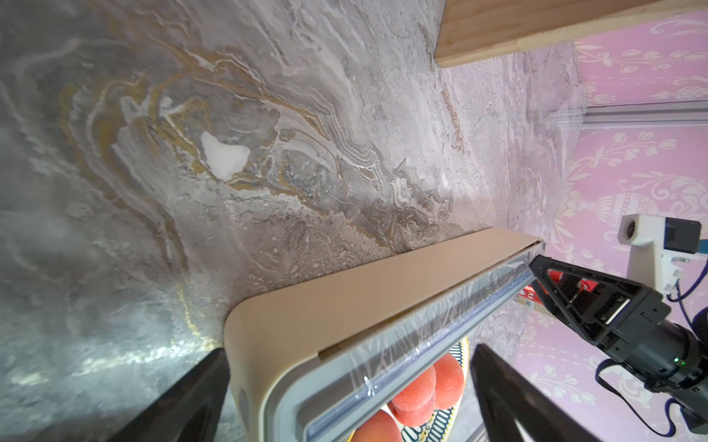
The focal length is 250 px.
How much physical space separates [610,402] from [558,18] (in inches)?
31.21

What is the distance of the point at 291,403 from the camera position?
3.55 inches

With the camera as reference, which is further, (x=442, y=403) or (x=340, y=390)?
(x=442, y=403)

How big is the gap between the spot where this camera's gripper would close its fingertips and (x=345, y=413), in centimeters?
3.0

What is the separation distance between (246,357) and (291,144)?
0.325 feet

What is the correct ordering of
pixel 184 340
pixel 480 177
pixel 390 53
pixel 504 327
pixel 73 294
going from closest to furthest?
pixel 73 294 < pixel 184 340 < pixel 390 53 < pixel 480 177 < pixel 504 327

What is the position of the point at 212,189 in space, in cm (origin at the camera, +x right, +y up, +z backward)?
(-6.5, 1.2, -11.6)

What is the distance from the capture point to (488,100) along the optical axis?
0.881 ft

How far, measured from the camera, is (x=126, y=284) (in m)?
0.10

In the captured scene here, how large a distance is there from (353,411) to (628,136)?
0.84 m

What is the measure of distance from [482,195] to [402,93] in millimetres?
185

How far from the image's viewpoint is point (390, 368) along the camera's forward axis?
0.13m

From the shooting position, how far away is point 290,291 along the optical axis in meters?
0.15

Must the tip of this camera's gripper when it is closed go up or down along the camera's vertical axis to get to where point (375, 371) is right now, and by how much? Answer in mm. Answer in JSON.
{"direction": "down", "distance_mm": 18}

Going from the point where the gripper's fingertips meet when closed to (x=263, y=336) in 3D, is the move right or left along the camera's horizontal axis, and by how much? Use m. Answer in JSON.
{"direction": "left", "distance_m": 0.040}

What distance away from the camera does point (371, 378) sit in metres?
0.12

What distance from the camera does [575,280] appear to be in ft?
0.91

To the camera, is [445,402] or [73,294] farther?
[445,402]

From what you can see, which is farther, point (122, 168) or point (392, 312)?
point (392, 312)

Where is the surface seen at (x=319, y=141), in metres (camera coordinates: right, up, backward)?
(-0.019, 0.042, -0.147)

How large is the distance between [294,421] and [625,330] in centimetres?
29.7

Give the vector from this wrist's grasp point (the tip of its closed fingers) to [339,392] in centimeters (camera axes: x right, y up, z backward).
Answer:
(-0.5, -1.8, -0.8)

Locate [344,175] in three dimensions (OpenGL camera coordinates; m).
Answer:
(-0.005, 0.026, -0.164)

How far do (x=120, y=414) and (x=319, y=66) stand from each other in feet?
0.60

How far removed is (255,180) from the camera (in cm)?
12.8

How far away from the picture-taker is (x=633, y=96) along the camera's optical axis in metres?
0.53

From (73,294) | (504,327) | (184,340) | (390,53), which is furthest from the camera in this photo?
(504,327)
